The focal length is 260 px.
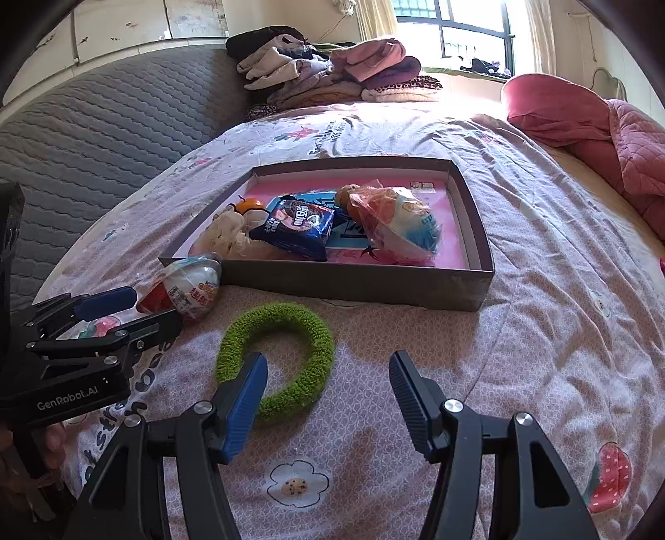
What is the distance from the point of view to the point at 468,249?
19.3 cm

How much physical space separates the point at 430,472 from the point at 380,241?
15.7 centimetres

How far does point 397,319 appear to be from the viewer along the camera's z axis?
16.8 centimetres

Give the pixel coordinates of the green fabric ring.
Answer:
[276,359]

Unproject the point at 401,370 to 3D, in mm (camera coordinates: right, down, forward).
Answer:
(30, 33, 100)

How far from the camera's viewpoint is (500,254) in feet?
0.634

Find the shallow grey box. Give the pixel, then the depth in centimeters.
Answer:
(357,286), 17.7 centimeters

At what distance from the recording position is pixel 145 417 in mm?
138

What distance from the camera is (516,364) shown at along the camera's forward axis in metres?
0.125

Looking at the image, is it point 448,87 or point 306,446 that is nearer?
point 306,446

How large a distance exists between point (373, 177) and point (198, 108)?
1018 mm

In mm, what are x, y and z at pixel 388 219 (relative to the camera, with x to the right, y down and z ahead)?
(42, -50, 173)

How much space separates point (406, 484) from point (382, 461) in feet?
0.061

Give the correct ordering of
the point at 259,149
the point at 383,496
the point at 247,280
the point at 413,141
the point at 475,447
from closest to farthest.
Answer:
the point at 475,447
the point at 383,496
the point at 247,280
the point at 413,141
the point at 259,149

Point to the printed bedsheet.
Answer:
[561,299]

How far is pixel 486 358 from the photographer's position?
13.4cm

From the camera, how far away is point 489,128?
46.1 cm

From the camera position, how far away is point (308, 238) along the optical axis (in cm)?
19.8

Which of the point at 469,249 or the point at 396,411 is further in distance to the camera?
the point at 469,249

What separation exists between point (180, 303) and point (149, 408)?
8.7 cm
